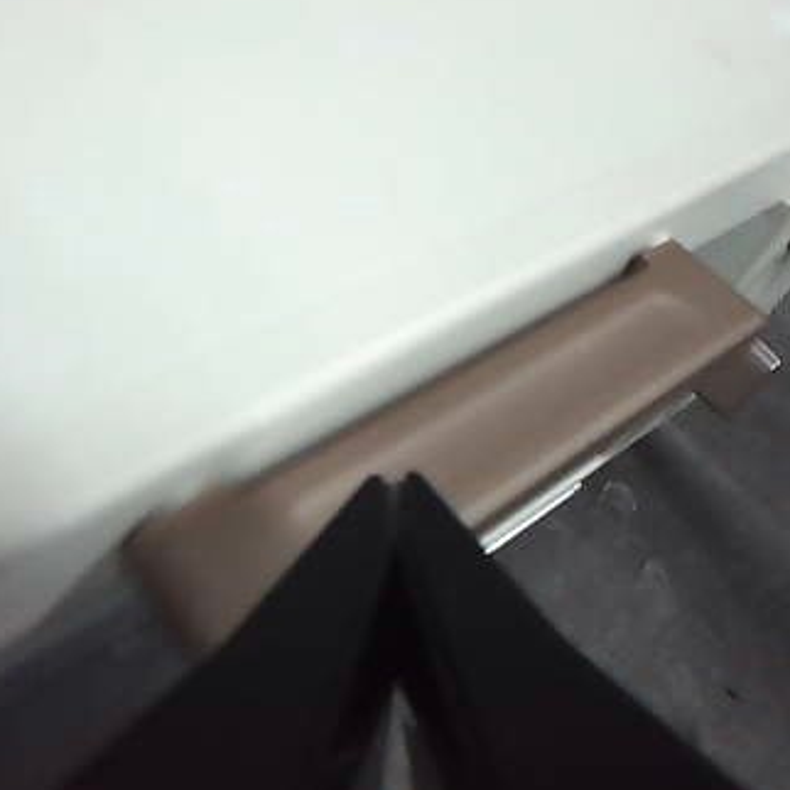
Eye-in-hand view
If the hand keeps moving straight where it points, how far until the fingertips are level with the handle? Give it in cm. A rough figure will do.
6 centimeters

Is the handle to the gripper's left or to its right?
right

